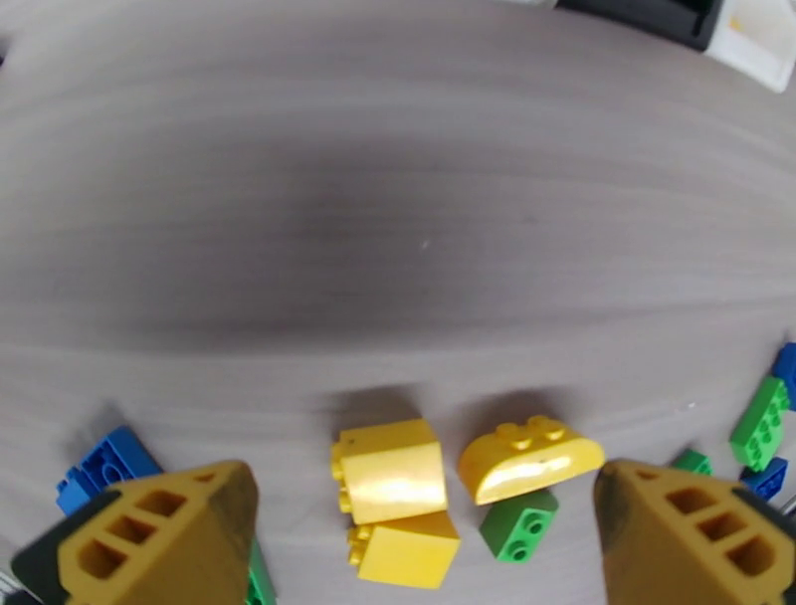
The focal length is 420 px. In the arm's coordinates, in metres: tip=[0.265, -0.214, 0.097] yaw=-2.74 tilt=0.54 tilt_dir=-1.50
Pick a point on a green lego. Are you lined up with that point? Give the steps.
Green lego: pixel (515, 525)
Going straight down, the gripper lands at: (382, 404)
Offset right in the image ≈ 0.056 m
Offset up in the image ≈ -0.057 m
Image right, in the arm's axes = (cos(yaw), sin(yaw)) = (cos(-2.74), sin(-2.74)) = (-0.920, -0.391)
Image up, in the arm's axes = (-sin(yaw), cos(yaw)) = (0.391, -0.920)
Move = offset right × image right + offset up × image up = 0.056 × (-0.920, -0.391) + (-0.057) × (0.391, -0.920) = (-0.074, 0.031) m
Goal = tip + move = (0.265, -0.214) + (-0.074, 0.031) = (0.191, -0.183) m
Length of the move = √((-0.074)² + 0.031²) = 0.080 m
Lined up (within 0.02 m)? 0.080 ≥ 0.02, so no
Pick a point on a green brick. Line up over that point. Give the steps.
Green brick: pixel (692, 461)
Going straight down, the gripper lands at: (382, 404)
Offset right in the image ≈ 0.192 m
Offset up in the image ≈ -0.058 m
Image right, in the arm's axes = (cos(yaw), sin(yaw)) = (cos(-2.74), sin(-2.74)) = (-0.920, -0.391)
Image up, in the arm's axes = (-sin(yaw), cos(yaw)) = (0.391, -0.920)
Move = offset right × image right + offset up × image up = 0.192 × (-0.920, -0.391) + (-0.058) × (0.391, -0.920) = (-0.199, -0.022) m
Goal = tip + move = (0.265, -0.214) + (-0.199, -0.022) = (0.066, -0.236) m
Length of the move = √((-0.199)² + (-0.022)²) = 0.200 m
Lined up already (within 0.02 m)? 0.200 ≥ 0.02, so no
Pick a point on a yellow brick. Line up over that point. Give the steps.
Yellow brick: pixel (410, 551)
Going straight down, the gripper lands at: (382, 404)
Offset right in the image ≈ 0.007 m
Offset up in the image ≈ -0.061 m
Image right, in the arm's axes = (cos(yaw), sin(yaw)) = (cos(-2.74), sin(-2.74)) = (-0.920, -0.391)
Image up, in the arm's axes = (-sin(yaw), cos(yaw)) = (0.391, -0.920)
Move = offset right × image right + offset up × image up = 0.007 × (-0.920, -0.391) + (-0.061) × (0.391, -0.920) = (-0.030, 0.053) m
Goal = tip + move = (0.265, -0.214) + (-0.030, 0.053) = (0.235, -0.161) m
Length of the move = √((-0.030)² + 0.053²) = 0.061 m
Lined up already (within 0.02 m)? 0.061 ≥ 0.02, so no
